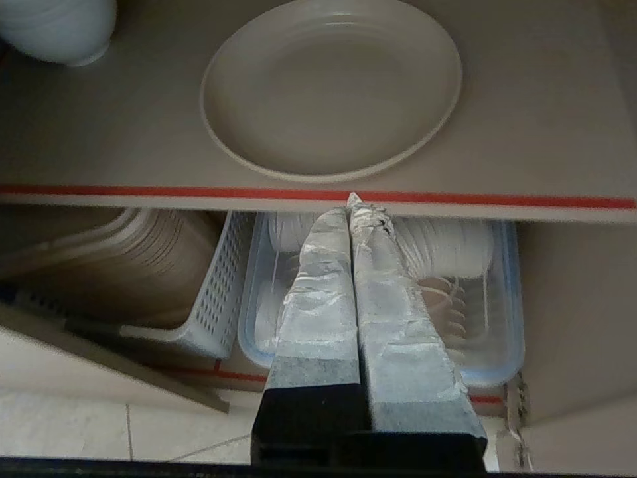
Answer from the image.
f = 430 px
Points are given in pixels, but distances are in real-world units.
distance between point [450, 396] and point [634, 419]: 296mm.
closest between the white bowl near [46, 26] and point [160, 297]: The white bowl near [46, 26].
point [442, 391] vs the dish near [330, 86] nearer: Point [442, 391].
greater camera distance (point [450, 396], point [38, 101]): Point [38, 101].
point [355, 83] observed depth: 359mm.
